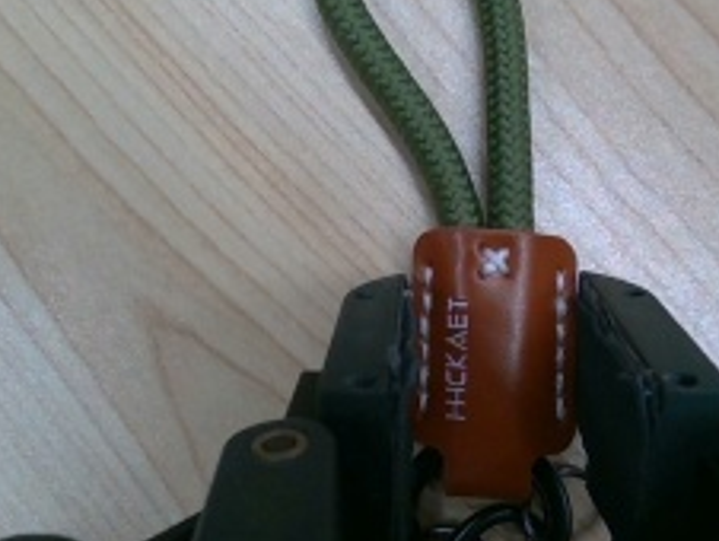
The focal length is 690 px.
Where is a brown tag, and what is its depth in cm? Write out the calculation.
Position in the image: (494, 275)
Opposite edges: (494, 230), (494, 498)
Size in pixels = 498 - 230 = 268 px
Actual size: about 3.3 cm
Depth = focal length * actual size / size in pixels = 690 * 3.3 / 268 = 8.5 cm
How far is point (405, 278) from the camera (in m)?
0.099
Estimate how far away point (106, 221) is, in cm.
11.3
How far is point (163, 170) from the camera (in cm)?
11.4
